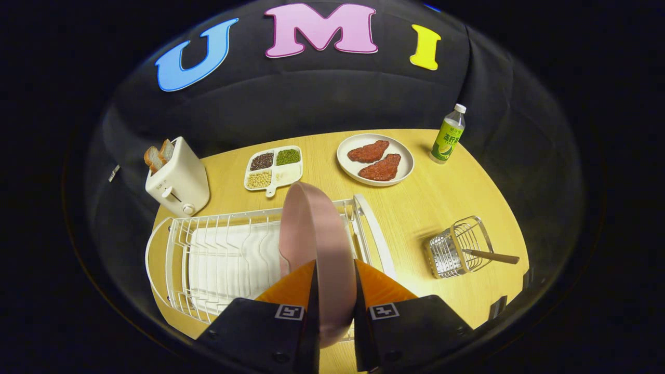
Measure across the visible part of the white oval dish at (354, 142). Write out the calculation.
Physical span ≈ 20.7 cm
Edge pixels: (336, 152), (413, 167)
Span in pixels = √((413 − 336)² + (167 − 152)²) = 78 px
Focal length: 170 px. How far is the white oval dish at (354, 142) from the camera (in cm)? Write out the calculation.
Distance from the camera = focal length × physical span ÷ span in pixels = 170 × 20.7 ÷ 78 = 45.1 cm
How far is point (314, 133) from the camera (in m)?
0.582
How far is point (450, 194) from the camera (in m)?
0.372
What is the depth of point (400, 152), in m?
0.449
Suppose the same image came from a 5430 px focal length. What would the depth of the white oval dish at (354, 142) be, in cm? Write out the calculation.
Distance from the camera = focal length × physical span ÷ span in pixels = 5430 × 20.7 ÷ 78 = 1441.0 cm
